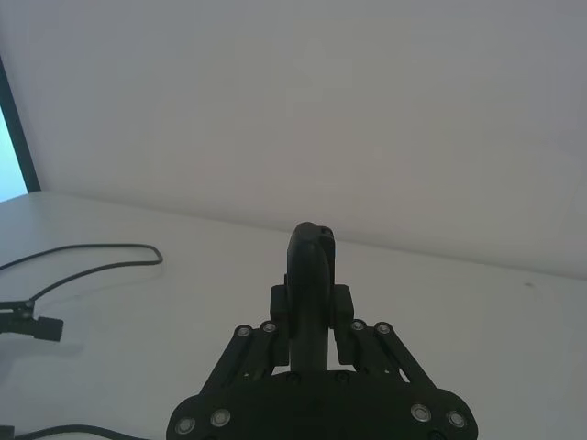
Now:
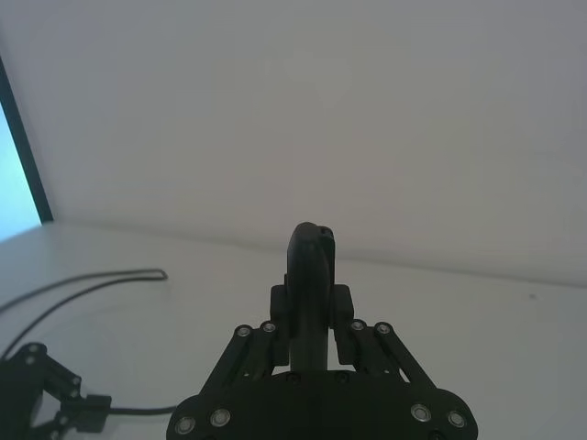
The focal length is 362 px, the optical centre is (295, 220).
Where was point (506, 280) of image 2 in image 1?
[503, 270]
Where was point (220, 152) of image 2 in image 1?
[218, 127]
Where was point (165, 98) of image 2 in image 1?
[162, 67]
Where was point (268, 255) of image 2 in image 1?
[262, 235]
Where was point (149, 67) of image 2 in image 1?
[146, 32]
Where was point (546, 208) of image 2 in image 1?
[548, 199]
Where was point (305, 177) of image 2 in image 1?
[305, 156]
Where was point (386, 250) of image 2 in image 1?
[383, 235]
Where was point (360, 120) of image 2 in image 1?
[365, 99]
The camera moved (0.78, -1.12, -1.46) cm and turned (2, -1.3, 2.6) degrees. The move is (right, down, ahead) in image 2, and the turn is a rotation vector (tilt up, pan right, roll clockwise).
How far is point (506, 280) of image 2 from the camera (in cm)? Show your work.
Same point in image 1: (503, 270)
Lens distortion: small
Without the rotation = (503, 270) rotated by (-2, 1.3, -2.6) degrees = (518, 274)
Parallax in x = 518 - 506 = 12 px
Pixels from centre = 518 - 295 = 223 px
Depth = (focal length × move right - pixels from centre × move ahead) / parallax = (362 × 0.78 - 223 × (-1.46)) / 12 = (282.36 - (-325.58)) / 12 = 607.94 / 12 = 50.7 cm
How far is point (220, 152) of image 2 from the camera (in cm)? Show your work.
Same point in image 1: (218, 127)
Lens distortion: small
Without the rotation = (218, 127) rotated by (-2, 1.3, -2.6) degrees = (223, 144)
Parallax in y = 144 - 152 = -8 px, too small to triangulate
Depth ≈ 61.6 cm
